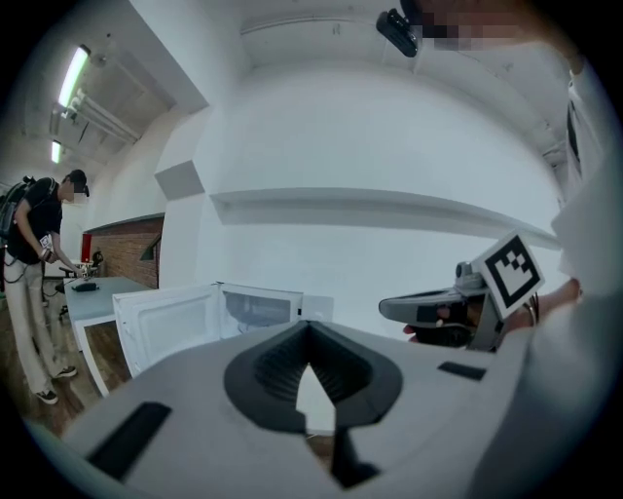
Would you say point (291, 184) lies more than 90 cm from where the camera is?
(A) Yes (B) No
B
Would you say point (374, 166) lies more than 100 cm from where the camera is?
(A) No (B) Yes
A
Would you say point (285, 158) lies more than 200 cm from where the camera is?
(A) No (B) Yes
A
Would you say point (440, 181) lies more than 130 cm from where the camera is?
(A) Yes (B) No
B
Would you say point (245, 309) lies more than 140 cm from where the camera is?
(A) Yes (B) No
B
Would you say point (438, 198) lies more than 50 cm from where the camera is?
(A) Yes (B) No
A
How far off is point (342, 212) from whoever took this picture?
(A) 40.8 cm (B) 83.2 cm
B
